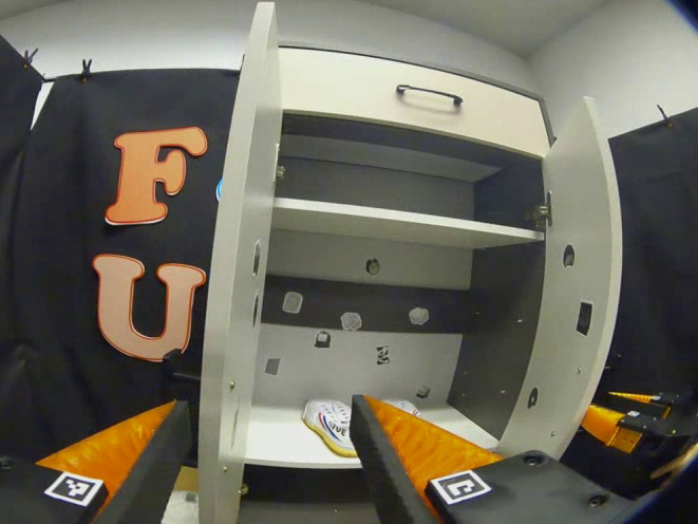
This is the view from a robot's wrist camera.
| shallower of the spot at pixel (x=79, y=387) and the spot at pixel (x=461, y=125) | The spot at pixel (x=461, y=125) |
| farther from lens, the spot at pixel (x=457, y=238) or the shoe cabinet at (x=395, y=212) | The spot at pixel (x=457, y=238) |
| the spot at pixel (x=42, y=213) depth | 61.5cm |
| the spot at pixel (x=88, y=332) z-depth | 69.1cm |
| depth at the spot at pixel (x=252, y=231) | 24.9cm |
